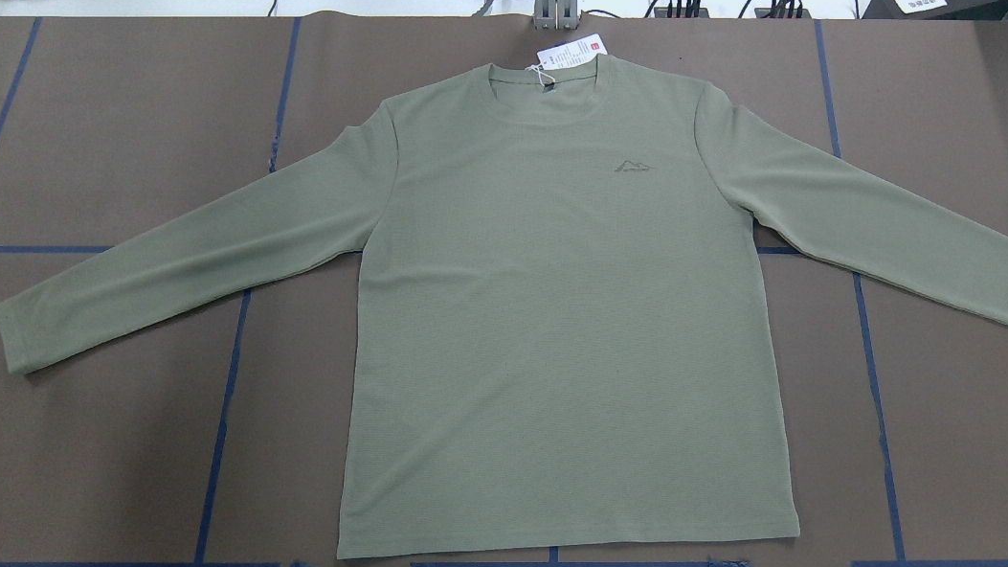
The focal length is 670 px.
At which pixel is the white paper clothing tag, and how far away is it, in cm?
(586, 48), 101.9 cm
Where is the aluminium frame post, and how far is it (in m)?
(554, 8), 0.990 m
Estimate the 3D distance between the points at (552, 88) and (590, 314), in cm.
35.7
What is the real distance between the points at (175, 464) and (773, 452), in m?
0.71
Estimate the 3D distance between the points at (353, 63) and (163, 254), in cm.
38.7
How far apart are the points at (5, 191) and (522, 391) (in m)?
0.77
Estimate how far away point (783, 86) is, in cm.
99.6
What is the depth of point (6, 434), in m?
0.80
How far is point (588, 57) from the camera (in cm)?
101.3
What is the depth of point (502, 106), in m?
0.98
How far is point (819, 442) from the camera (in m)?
0.81
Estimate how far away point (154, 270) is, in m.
0.87
